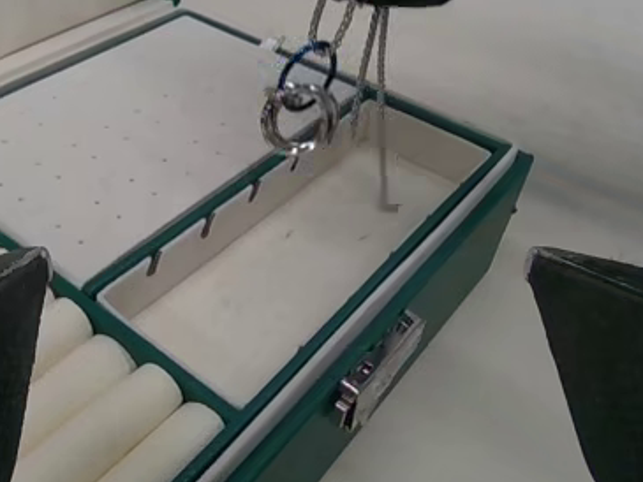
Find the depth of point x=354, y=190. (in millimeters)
250mm
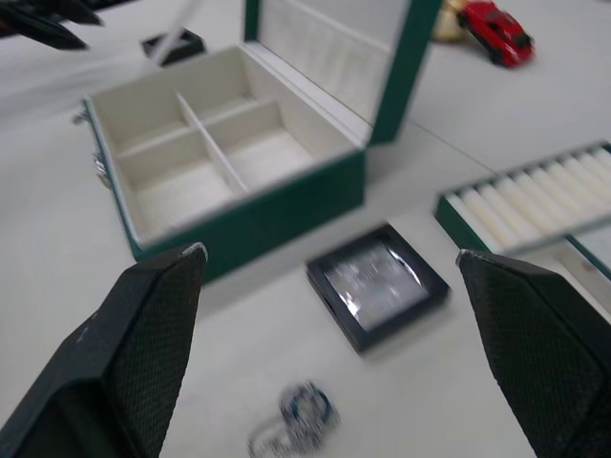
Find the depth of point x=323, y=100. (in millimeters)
303mm
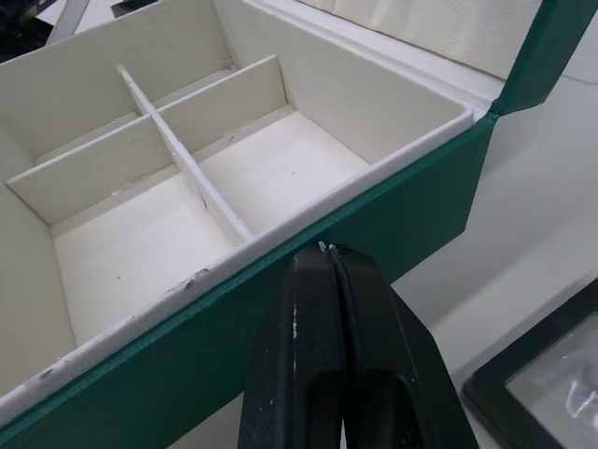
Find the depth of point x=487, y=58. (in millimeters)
113mm
